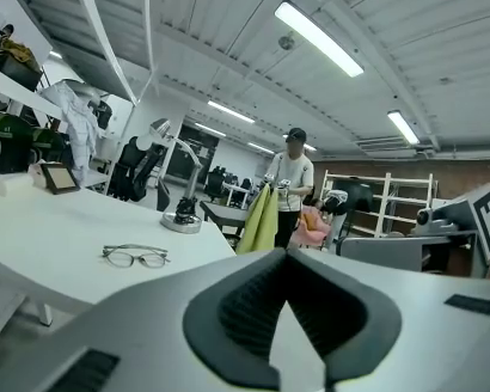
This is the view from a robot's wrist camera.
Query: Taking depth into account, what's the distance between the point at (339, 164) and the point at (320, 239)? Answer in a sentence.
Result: The segment joining the point at (339, 164) and the point at (320, 239) has a length of 2.89 meters.
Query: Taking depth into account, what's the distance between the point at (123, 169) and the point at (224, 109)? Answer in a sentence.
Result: The segment joining the point at (123, 169) and the point at (224, 109) has a length of 2.54 meters.
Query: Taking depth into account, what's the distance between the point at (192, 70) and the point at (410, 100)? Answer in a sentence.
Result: The segment joining the point at (192, 70) and the point at (410, 100) has a length of 4.17 meters.
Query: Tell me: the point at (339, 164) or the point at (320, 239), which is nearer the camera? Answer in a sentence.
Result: Comparing the point at (339, 164) and the point at (320, 239), the smaller distance from the camera belongs to the point at (320, 239).
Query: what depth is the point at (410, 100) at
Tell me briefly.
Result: The depth at the point at (410, 100) is 1.64 meters.
